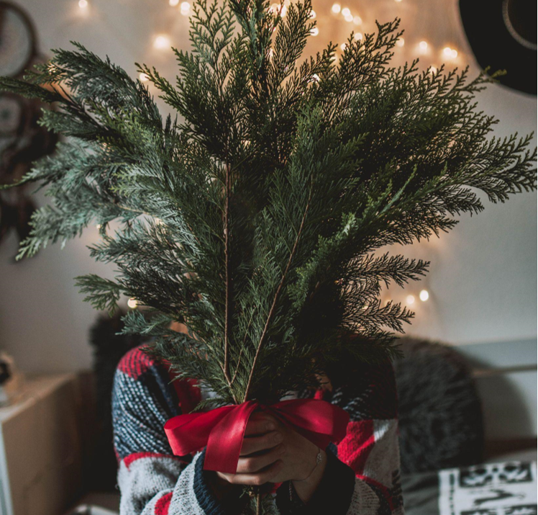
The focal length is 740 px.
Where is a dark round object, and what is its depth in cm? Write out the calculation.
Location: (436, 409)
Opposite edges: (426, 341), (446, 467)
Size in the image = sqrt((446 - 426)^2 + (467 - 341)^2) = 128 px
Real size ≈ 33.0 cm
Depth = focal length * real size / size in the image = 740 * 33.0 / 128 = 190.8 cm
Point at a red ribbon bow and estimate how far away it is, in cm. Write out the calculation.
Location: (235, 425)
Opposite edges: (169, 439), (349, 416)
Size in the image = sqrt((349 - 169)^2 + (439 - 416)^2) = 181 px
Real size ≈ 22.0 cm
Depth = focal length * real size / size in the image = 740 * 22.0 / 181 = 89.9 cm
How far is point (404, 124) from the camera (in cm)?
85.6
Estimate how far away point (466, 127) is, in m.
0.87
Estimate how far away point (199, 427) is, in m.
0.89
